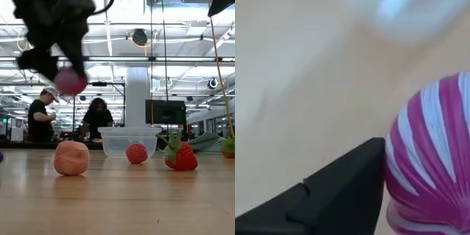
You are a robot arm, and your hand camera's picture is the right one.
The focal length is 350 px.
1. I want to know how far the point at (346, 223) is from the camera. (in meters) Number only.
0.08
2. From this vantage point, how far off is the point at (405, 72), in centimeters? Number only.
23
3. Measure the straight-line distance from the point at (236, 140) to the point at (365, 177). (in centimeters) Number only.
16
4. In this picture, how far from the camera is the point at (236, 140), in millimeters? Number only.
232
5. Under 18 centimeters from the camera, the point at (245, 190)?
No.
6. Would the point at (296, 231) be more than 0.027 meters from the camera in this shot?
Yes.
